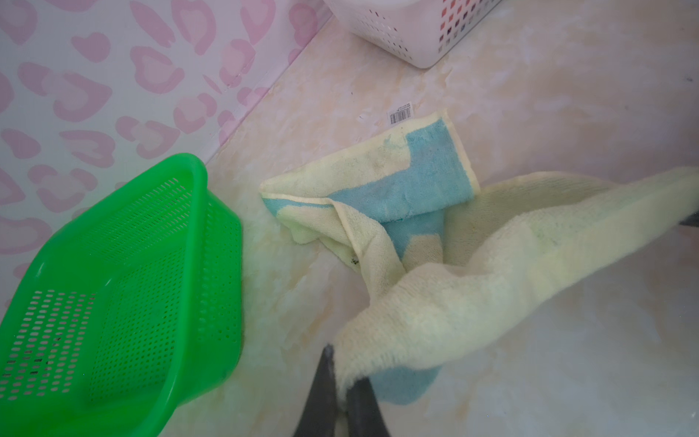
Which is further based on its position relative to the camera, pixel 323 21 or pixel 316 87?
pixel 323 21

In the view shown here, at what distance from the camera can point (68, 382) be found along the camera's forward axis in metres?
0.339

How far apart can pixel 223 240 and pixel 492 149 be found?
0.956ft

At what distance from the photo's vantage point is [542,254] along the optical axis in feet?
0.432

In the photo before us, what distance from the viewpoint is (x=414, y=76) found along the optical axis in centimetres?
30.8

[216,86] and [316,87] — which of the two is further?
[216,86]

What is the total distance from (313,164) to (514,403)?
28.2 cm

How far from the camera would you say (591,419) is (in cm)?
15.5

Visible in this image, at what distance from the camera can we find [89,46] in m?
0.305

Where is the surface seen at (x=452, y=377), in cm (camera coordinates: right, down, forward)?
(7.6, 11.1, 18.8)

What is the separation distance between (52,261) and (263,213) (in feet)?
1.118

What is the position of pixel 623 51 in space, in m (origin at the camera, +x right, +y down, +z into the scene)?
(0.234, -0.133, 0.222)

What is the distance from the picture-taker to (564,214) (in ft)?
0.442

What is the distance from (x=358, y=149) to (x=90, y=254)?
0.444 metres

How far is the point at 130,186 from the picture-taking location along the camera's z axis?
0.303m

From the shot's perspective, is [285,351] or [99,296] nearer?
[285,351]

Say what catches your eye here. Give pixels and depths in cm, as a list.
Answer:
- barcode label (400, 114): 29.6 cm

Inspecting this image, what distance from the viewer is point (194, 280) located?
0.201 m
